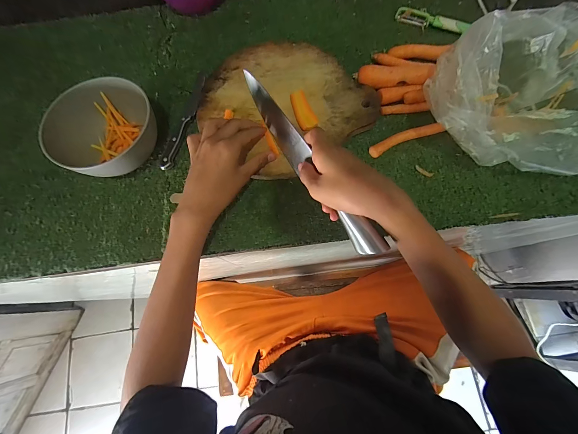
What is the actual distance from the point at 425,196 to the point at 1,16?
2.726 feet

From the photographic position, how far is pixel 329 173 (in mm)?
281

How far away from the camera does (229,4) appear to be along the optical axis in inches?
19.42

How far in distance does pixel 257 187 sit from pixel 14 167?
0.396 meters

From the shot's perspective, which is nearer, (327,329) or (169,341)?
(169,341)

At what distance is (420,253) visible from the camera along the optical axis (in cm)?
27.5

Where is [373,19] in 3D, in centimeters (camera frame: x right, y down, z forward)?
(14.5, -33.8, 46.5)

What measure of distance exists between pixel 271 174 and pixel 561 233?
3.441 ft

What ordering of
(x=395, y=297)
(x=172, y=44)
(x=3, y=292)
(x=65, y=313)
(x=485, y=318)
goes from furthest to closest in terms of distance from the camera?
(x=65, y=313)
(x=3, y=292)
(x=395, y=297)
(x=172, y=44)
(x=485, y=318)

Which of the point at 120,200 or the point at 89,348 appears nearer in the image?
the point at 120,200

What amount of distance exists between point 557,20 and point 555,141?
155mm

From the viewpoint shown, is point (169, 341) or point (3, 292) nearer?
point (169, 341)

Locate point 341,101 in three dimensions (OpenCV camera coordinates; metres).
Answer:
(0.078, -0.172, 0.403)

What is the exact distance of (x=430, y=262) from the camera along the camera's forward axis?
0.276 metres

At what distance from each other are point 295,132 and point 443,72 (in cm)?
20.1

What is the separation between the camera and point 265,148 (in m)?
0.393

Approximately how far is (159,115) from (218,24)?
0.201 m

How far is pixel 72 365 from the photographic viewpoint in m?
1.274

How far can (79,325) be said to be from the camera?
4.321ft

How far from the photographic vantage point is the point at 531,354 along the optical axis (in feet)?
0.895

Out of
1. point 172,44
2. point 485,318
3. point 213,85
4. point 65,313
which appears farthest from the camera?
point 65,313

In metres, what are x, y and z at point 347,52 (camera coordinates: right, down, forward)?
(0.097, -0.273, 0.450)

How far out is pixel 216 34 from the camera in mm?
477
